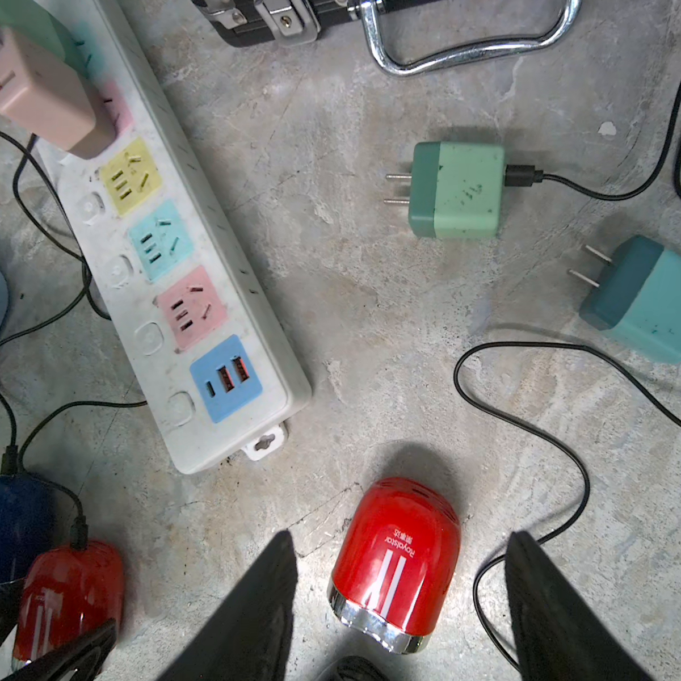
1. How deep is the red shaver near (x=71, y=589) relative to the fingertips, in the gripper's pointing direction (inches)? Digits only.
2.9
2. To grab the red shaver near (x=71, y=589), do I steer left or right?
left
